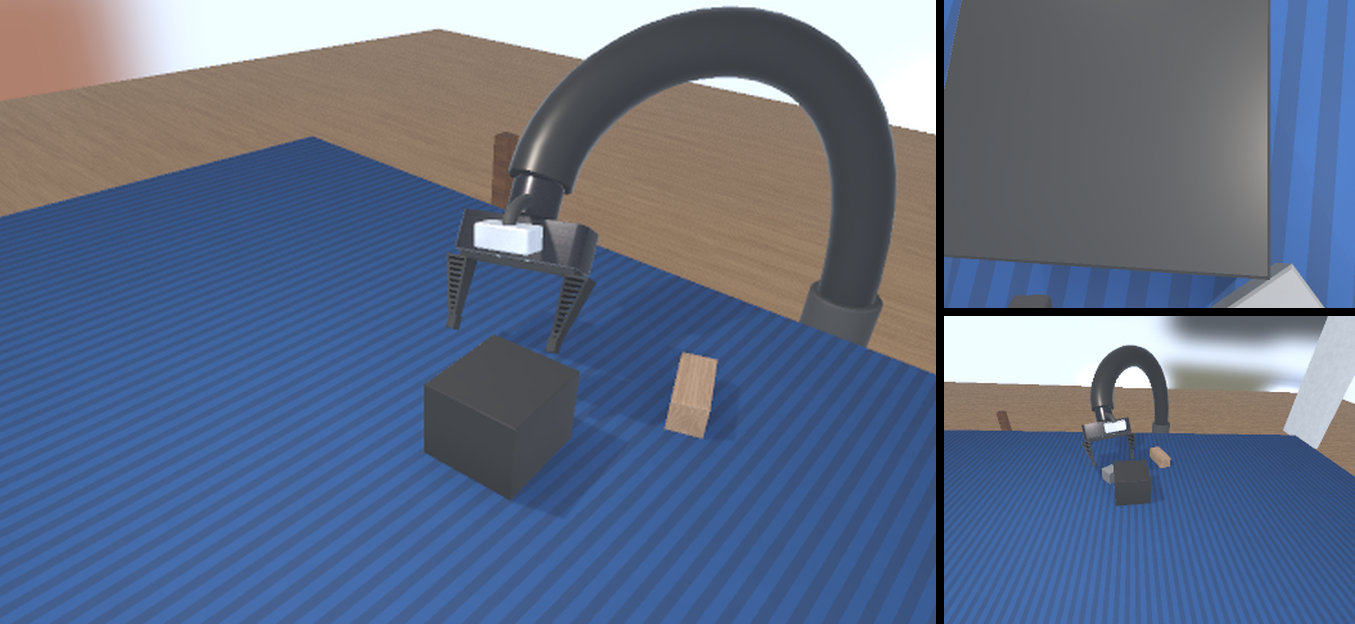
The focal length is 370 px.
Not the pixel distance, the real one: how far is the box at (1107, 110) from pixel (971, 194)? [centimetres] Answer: 4.6 cm
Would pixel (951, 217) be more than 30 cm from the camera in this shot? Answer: nope
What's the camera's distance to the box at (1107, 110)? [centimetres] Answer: 10.9 cm
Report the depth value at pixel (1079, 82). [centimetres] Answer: 11.4 cm
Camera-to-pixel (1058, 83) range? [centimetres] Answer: 11.5 cm
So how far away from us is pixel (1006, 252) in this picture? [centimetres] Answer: 10.3 cm
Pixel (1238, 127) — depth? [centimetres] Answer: 10.1 cm
